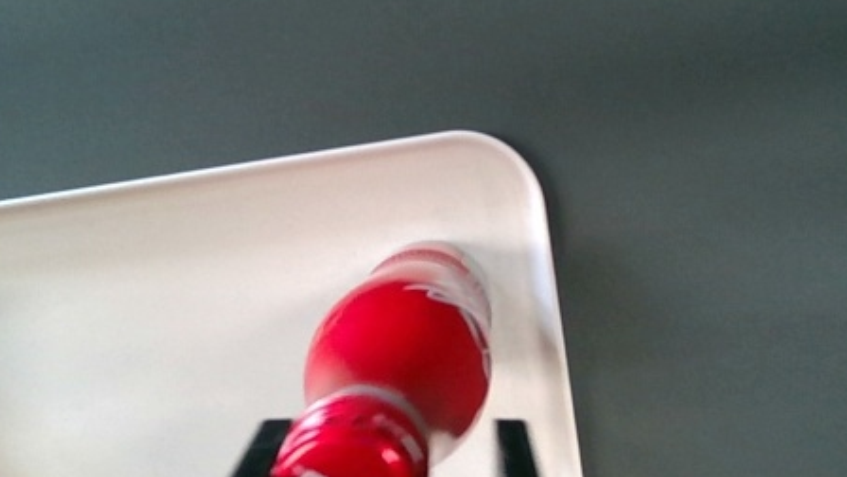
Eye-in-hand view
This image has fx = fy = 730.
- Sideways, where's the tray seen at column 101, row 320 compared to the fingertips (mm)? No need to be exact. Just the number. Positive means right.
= -135
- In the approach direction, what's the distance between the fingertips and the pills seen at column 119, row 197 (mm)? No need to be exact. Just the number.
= Can't see any pills
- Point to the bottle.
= column 396, row 358
